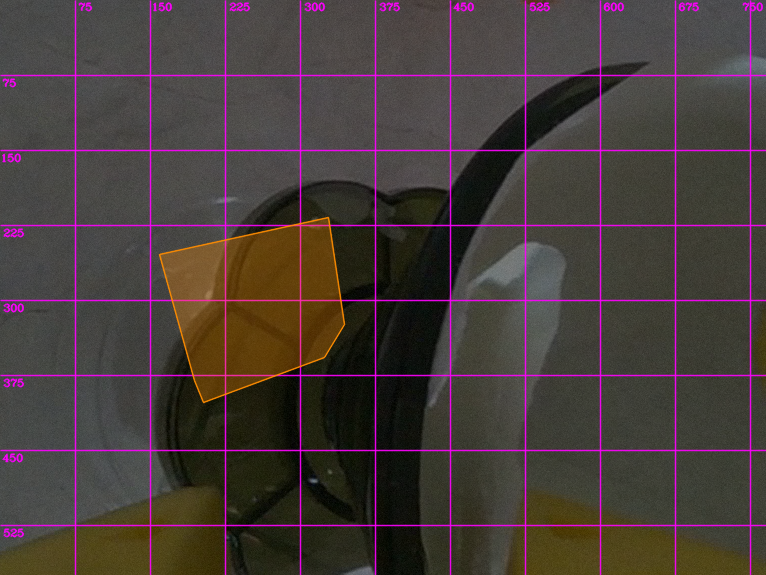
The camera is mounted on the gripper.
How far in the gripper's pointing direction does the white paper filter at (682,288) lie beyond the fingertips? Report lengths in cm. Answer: ~4.3 cm.
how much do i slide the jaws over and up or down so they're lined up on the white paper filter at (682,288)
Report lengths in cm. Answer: 5.4 cm right, then 0.8 cm up.
